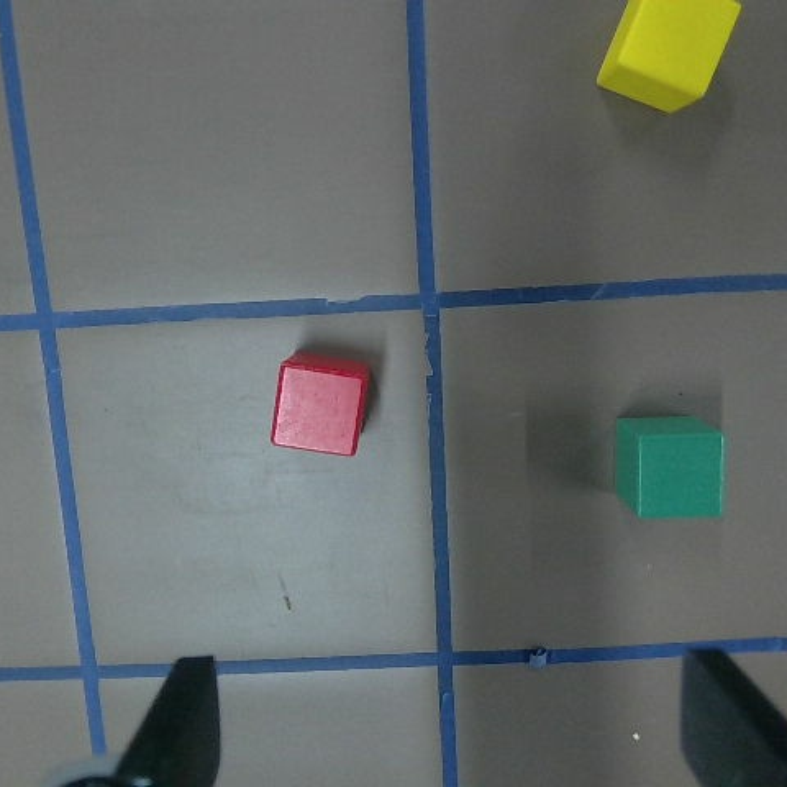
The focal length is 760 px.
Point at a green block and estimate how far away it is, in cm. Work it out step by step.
Position in the image: (669, 458)
Edges: (617, 467), (723, 467)
Apparent size = 723 − 617 = 106 px
True size ≈ 5.9 cm
Distance = focal length × true size ÷ apparent size = 760 × 5.9 ÷ 106 = 42.3 cm
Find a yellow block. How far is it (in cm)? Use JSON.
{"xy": [669, 41], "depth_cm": 38.9}
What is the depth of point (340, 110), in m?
0.44
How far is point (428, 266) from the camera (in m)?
0.46
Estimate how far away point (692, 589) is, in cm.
49.4
